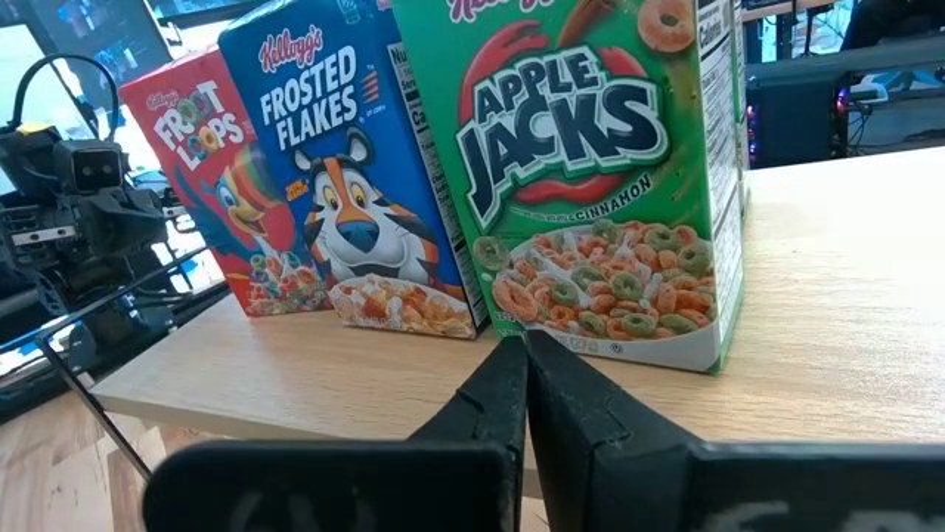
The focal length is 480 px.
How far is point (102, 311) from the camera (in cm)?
60.5
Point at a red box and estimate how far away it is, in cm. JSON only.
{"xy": [185, 104], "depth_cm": 19.9}
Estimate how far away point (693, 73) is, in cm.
9.6
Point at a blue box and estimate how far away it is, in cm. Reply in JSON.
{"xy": [313, 50], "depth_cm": 14.5}
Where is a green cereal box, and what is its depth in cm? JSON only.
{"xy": [576, 87], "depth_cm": 10.9}
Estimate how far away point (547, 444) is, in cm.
8.1
